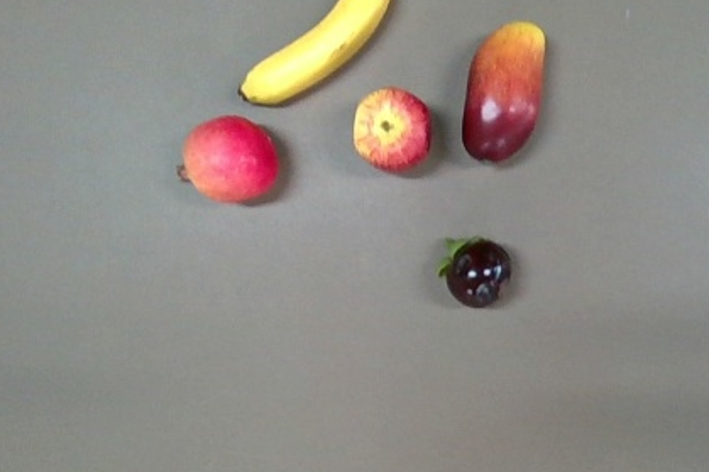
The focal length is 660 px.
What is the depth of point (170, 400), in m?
0.65
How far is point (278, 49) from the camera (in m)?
0.60
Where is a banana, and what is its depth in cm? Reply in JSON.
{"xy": [337, 38], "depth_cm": 56.2}
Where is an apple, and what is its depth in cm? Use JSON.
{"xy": [391, 132], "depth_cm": 54.5}
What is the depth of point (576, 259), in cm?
61.1
